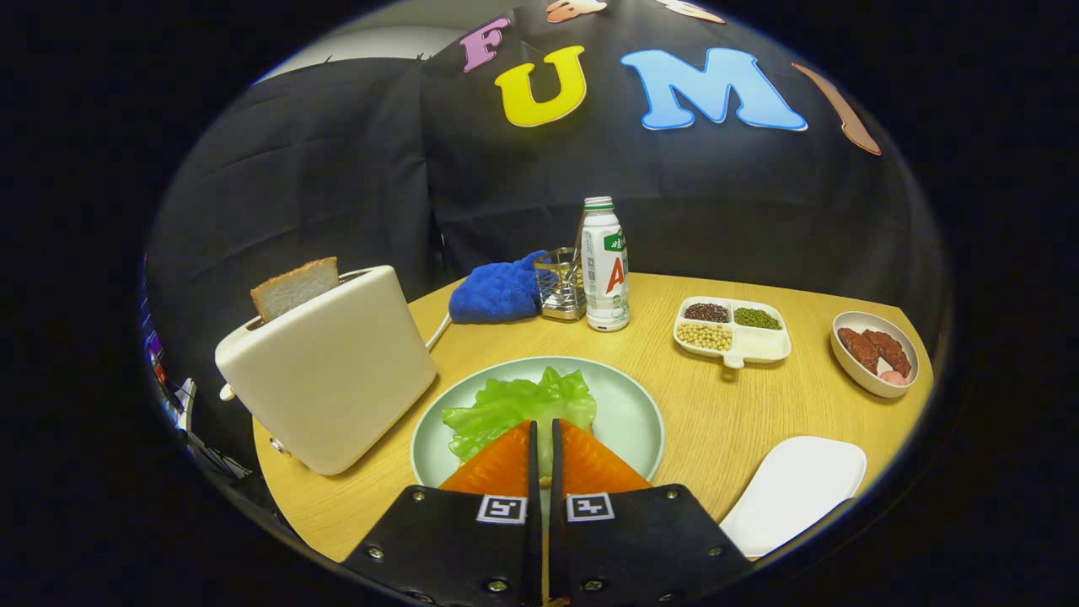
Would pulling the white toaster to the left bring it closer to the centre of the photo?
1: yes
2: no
2
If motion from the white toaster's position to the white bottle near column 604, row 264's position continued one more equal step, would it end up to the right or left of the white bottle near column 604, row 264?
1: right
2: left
1
